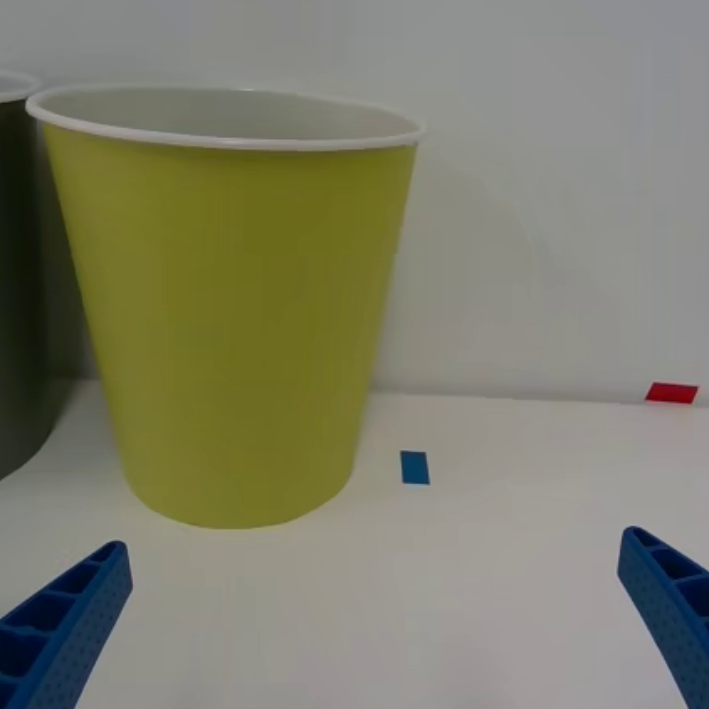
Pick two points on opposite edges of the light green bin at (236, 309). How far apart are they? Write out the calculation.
Physical size ≈ 27.5 cm
Edges: (196, 527), (226, 89)
Size in the image = √((226 − 196)² + (527 − 89)²) = 439 px
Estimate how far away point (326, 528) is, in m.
0.402
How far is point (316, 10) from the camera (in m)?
0.420
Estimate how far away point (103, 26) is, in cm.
41.8
